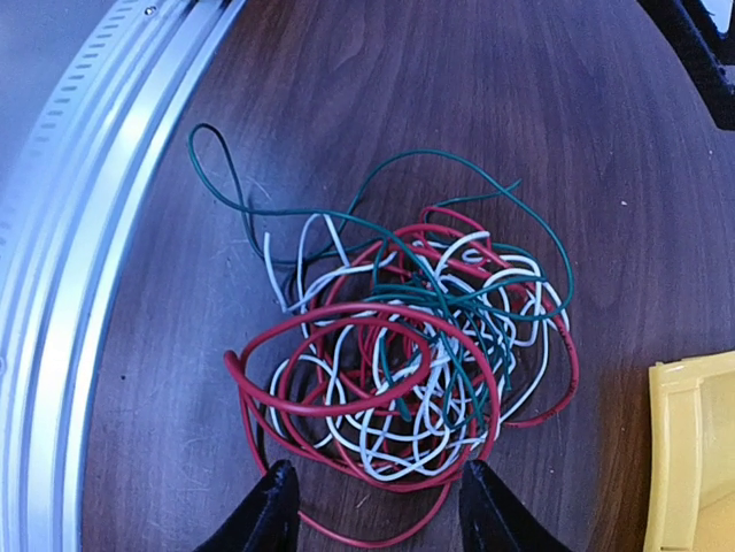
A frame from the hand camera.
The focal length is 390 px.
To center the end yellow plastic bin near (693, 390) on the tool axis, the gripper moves 161 mm to the right and 26 mm down.
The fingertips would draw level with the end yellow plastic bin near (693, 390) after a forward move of 48 mm.
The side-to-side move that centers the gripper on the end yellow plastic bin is 161 mm to the right.
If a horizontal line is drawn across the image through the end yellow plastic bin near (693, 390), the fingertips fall below it.
